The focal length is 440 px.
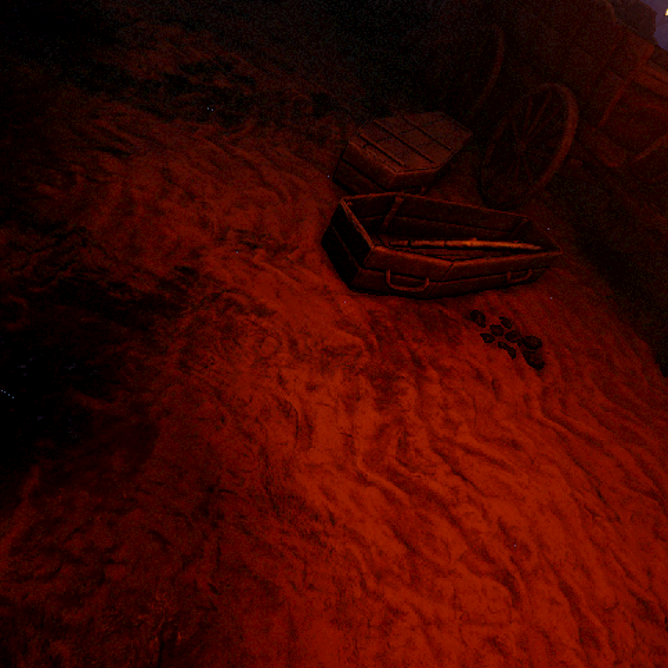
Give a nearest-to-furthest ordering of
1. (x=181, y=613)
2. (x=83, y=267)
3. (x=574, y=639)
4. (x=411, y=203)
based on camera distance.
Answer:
1. (x=181, y=613)
2. (x=574, y=639)
3. (x=83, y=267)
4. (x=411, y=203)

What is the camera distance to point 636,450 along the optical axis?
297cm

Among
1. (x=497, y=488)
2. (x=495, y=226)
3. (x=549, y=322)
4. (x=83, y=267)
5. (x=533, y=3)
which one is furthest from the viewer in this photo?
(x=533, y=3)

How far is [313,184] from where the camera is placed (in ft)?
12.0

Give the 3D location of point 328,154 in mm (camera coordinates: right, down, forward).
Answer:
(-67, -1634, 4161)

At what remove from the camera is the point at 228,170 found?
3.32 metres

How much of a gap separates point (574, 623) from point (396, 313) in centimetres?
184

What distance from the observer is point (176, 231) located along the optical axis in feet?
8.51

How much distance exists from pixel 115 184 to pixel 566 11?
14.8 ft

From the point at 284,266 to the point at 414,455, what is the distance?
139 centimetres

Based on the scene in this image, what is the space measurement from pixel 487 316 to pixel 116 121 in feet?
9.92

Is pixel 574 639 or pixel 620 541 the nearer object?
pixel 574 639

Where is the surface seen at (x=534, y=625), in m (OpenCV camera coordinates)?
(0.84, 1.24, 1.87)

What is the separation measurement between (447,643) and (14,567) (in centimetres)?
153

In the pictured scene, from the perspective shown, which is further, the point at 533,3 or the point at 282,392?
the point at 533,3

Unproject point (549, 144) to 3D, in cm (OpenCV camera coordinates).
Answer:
(203, -178, 447)

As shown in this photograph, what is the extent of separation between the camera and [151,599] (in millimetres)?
1353

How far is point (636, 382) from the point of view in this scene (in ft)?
11.8

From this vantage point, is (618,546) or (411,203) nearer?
(618,546)

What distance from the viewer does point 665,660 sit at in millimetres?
2004

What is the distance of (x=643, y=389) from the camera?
355 centimetres

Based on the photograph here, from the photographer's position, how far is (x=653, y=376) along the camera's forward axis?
3.74 metres

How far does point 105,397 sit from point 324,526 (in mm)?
1041
